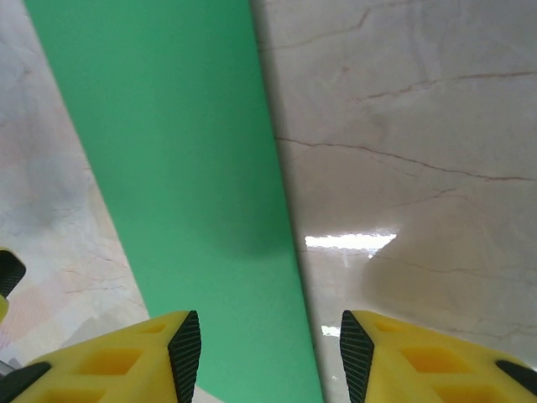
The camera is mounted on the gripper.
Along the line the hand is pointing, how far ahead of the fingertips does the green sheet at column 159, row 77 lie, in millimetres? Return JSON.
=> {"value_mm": 41}
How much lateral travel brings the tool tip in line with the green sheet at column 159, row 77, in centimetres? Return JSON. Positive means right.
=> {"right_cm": -3.4}
